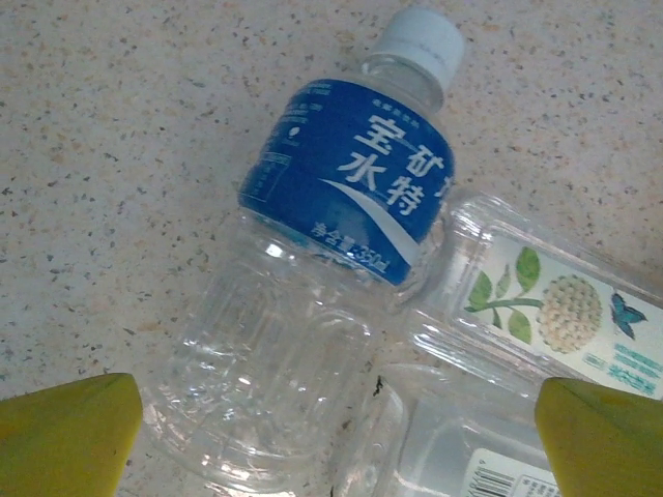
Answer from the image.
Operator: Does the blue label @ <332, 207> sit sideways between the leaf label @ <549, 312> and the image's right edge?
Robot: no
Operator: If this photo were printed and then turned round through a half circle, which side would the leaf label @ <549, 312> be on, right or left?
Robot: left
